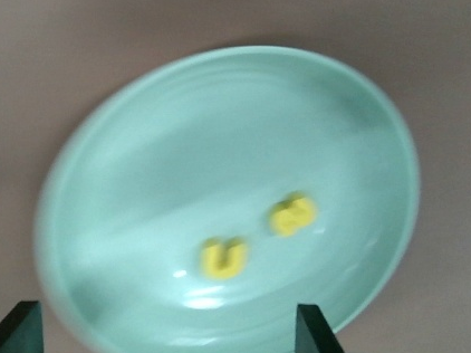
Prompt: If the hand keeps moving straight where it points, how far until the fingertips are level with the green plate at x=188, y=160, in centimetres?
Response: approximately 6.8 centimetres

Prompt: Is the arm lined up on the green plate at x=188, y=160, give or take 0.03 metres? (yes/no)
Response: no

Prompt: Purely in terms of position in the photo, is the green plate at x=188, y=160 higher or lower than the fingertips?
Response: higher

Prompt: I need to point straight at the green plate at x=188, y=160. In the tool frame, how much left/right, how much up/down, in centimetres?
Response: right: 0.4 centimetres / up: 5.0 centimetres

